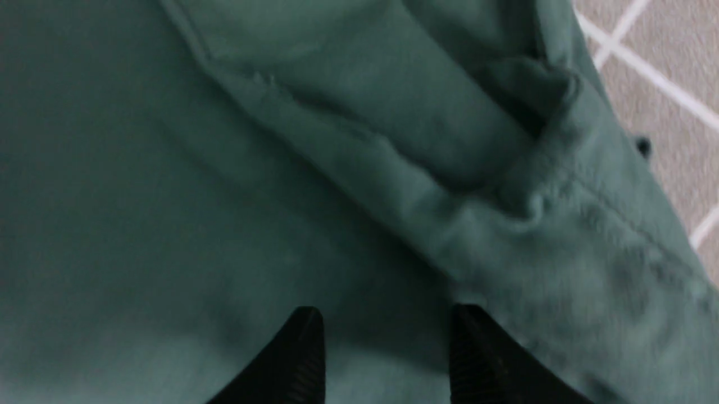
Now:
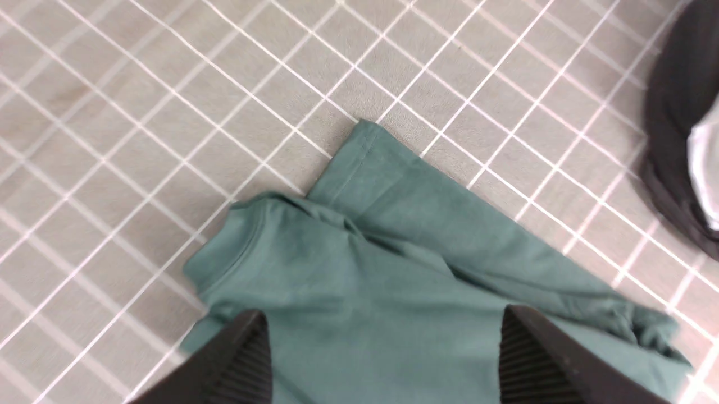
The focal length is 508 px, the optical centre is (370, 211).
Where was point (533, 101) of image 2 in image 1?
out of view
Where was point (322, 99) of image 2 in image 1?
out of view
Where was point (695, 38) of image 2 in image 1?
out of view
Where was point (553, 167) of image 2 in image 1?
out of view
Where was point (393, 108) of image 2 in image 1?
out of view
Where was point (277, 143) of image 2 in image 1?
out of view
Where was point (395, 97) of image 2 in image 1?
out of view
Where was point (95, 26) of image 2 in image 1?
out of view
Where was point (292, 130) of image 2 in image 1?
out of view
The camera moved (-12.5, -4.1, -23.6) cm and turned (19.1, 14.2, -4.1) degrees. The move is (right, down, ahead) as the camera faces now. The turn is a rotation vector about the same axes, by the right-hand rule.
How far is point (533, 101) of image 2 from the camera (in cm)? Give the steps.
In image 1: out of view, so can't triangulate
Depth by eye ≈ 41.8 cm
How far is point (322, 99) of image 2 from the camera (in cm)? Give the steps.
In image 1: out of view, so can't triangulate
Depth by eye ≈ 40.2 cm
